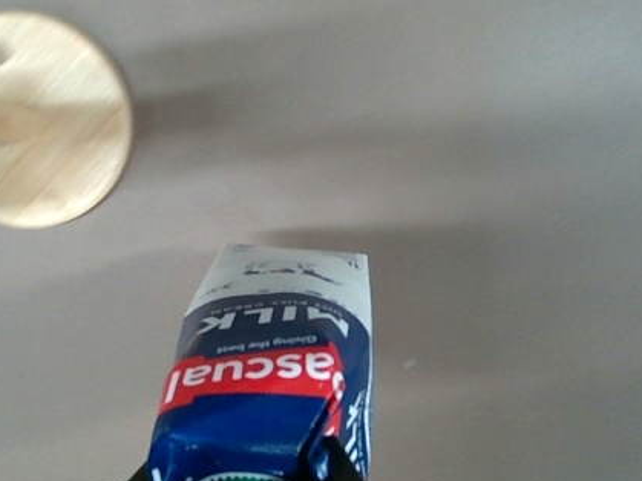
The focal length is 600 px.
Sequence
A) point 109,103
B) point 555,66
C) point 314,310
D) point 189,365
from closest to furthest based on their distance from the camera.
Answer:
point 189,365 < point 314,310 < point 109,103 < point 555,66

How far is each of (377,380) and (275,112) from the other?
186mm

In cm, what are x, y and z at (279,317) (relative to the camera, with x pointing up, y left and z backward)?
(-2.3, 1.2, -17.2)

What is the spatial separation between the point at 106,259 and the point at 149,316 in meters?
0.045

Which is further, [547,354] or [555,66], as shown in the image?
[547,354]

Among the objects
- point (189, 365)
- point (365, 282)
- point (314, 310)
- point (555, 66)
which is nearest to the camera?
point (189, 365)

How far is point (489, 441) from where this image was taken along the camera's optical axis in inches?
16.06

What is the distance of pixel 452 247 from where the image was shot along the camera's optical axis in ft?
1.260

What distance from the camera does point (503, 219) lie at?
1.258 feet

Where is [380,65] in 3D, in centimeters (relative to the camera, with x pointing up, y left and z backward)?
(10.5, -3.6, -36.3)

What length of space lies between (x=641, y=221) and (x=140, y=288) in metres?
0.324

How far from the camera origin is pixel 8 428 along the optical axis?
1.260 feet

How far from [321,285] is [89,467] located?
0.288 metres

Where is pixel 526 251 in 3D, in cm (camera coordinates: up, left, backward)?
(-0.8, -13.1, -38.8)

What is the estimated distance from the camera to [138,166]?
36.3 centimetres

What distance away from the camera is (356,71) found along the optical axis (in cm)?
36.3

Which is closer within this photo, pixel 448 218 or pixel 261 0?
pixel 261 0

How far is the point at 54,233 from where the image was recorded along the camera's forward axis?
0.366 m

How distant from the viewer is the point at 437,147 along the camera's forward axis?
1.225ft

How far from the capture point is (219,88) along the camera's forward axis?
35.9 centimetres

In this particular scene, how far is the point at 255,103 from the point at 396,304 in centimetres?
15.5

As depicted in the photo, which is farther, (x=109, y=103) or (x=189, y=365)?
(x=109, y=103)

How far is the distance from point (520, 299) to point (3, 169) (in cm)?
33.3
